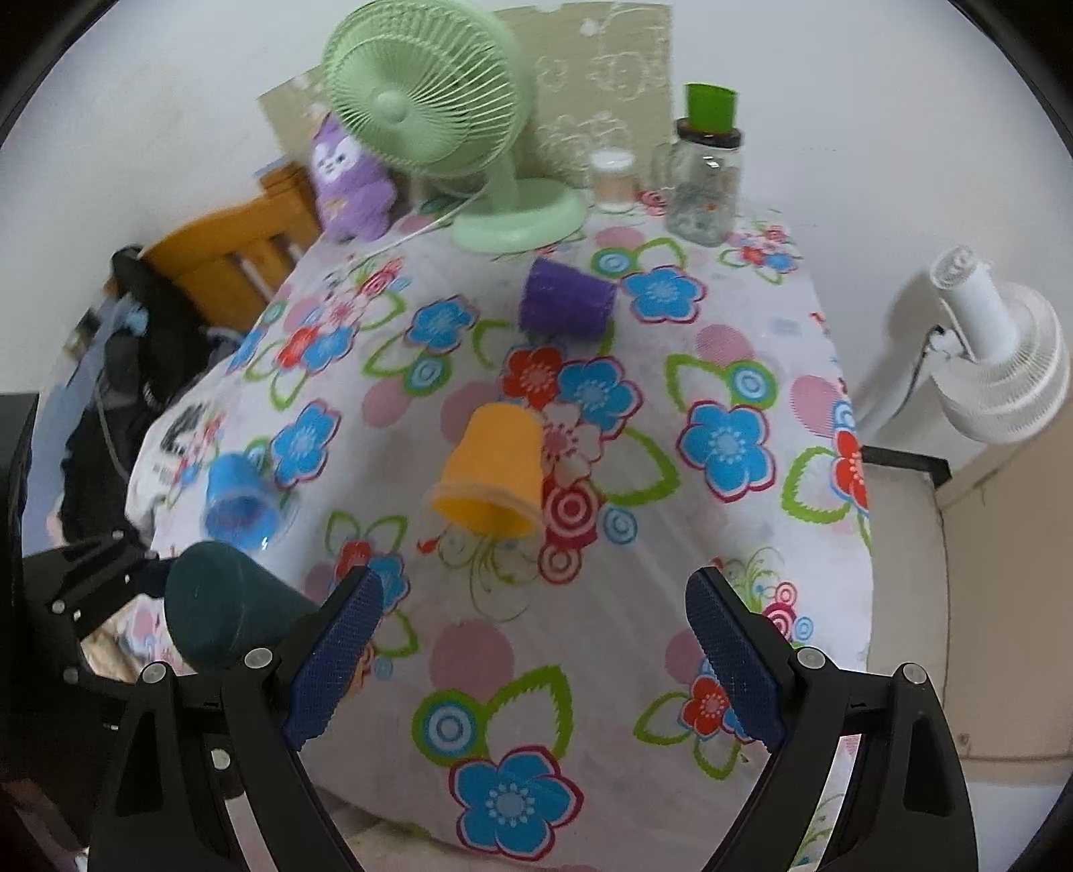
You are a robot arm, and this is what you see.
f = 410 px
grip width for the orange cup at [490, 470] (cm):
6.1
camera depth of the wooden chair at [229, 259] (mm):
636
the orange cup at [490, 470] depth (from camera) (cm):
23.3
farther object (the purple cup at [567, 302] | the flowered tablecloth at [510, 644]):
purple cup
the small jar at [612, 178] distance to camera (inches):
16.0
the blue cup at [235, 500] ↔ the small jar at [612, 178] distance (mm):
525
